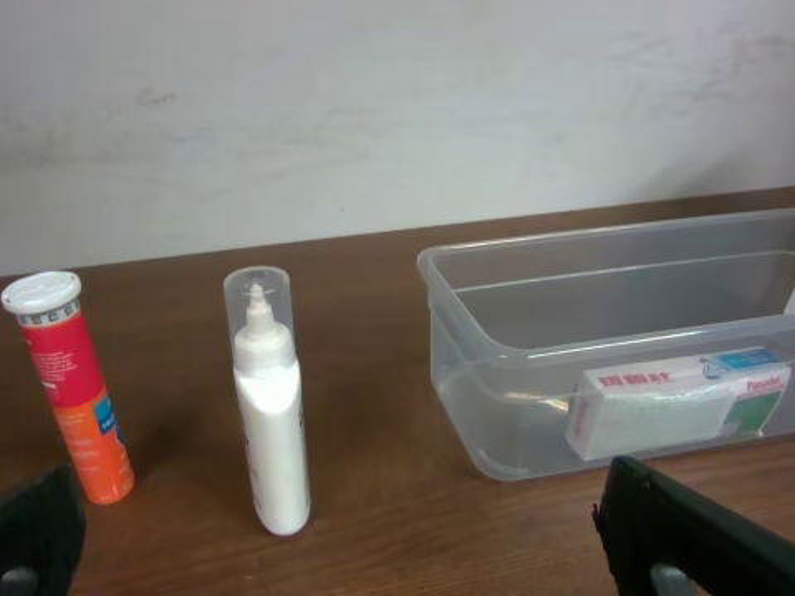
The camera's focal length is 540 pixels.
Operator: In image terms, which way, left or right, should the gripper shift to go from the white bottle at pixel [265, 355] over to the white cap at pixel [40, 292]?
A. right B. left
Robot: B
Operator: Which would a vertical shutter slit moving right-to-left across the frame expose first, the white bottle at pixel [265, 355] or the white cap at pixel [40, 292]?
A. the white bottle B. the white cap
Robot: A
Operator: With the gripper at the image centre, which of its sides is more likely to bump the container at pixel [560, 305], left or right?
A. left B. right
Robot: B
